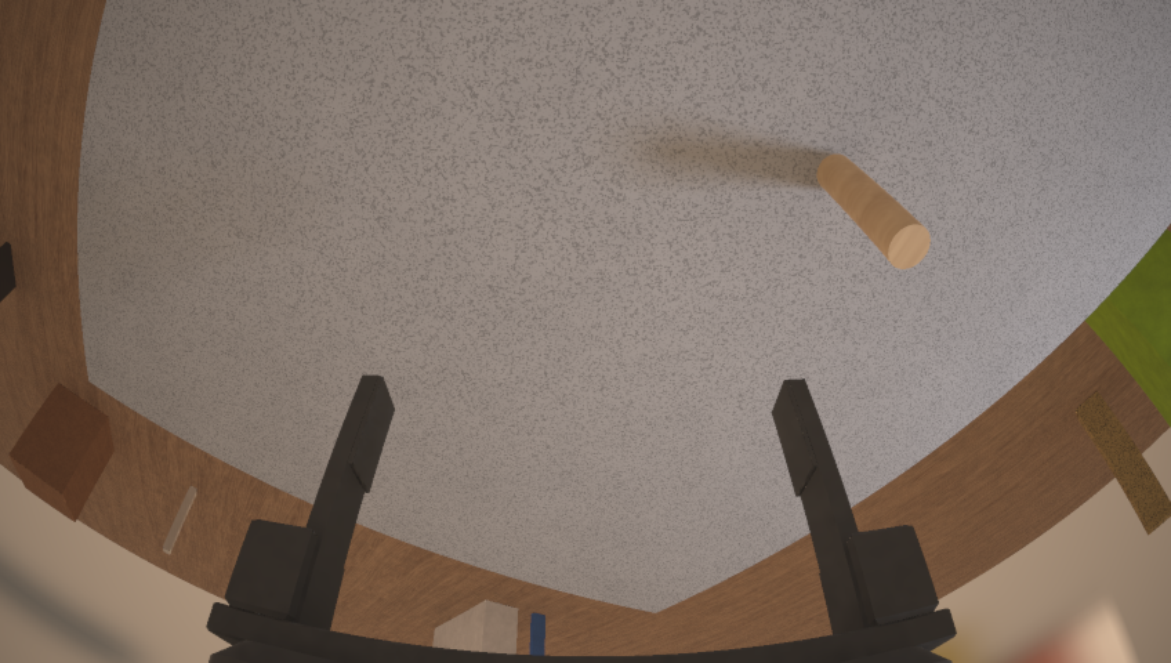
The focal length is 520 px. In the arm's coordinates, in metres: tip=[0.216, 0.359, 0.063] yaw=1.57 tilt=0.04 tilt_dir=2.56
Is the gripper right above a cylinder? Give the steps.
Cylinder: at (874, 212)
Going straight down, the gripper lands at: (579, 193)
Offset right in the image: about 0.103 m
Offset up in the image: about 0.019 m, after correcting for the viewing angle (in raw pixels, the point is below the landing spot)
Image right, in the arm's axes = (cos(yaw), sin(yaw)) = (cos(1.57), sin(1.57)) = (0.001, 1.000)
Image up, in the arm's axes = (-sin(yaw), cos(yaw)) = (-1.000, 0.001)
Move = offset right * image right + offset up * image up = 0.103 * (0.001, 1.000) + 0.019 * (-1.000, 0.001) = (-0.019, 0.103) m
New position = tip + move = (0.216, 0.359) + (-0.019, 0.103) = (0.197, 0.462) m
Length of the move = sqrt((-0.019)^2 + 0.103^2) = 0.105 m
Lined up (within 0.02 m)? 0.105 >= 0.02, so no
